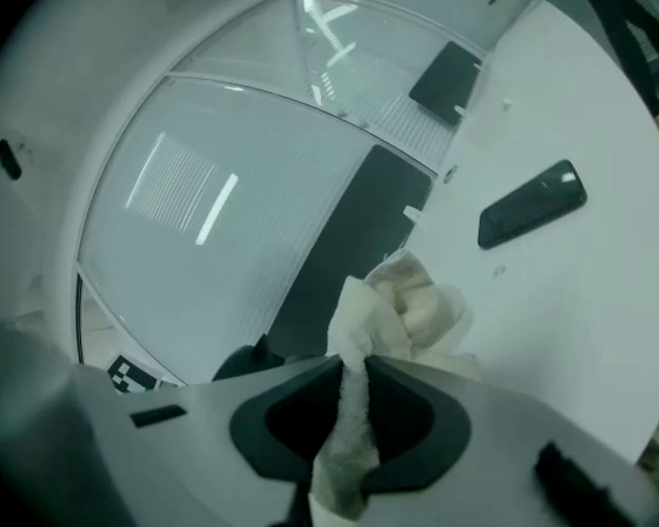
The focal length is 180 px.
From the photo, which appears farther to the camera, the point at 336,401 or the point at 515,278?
the point at 515,278

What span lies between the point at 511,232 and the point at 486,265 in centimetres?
5.4

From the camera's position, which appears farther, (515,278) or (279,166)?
(279,166)

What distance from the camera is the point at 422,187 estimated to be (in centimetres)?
54.5

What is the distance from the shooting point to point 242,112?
58.8 centimetres

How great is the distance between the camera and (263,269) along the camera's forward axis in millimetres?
599

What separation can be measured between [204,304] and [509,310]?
31.62 inches

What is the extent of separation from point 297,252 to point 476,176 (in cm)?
53.4

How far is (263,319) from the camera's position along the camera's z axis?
0.602 metres

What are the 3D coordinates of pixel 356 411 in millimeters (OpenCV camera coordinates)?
(13, 83, 85)

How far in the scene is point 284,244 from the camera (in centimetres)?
59.6

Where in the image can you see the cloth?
[405,310]

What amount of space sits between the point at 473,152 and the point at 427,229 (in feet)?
0.829

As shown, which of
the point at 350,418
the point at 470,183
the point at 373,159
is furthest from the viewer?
the point at 373,159

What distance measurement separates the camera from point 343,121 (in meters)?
0.579

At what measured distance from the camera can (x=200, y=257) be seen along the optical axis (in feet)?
1.975

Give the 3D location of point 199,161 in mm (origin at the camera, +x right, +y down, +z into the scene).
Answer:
(-516, -392, 595)

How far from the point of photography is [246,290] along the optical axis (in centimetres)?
60.2
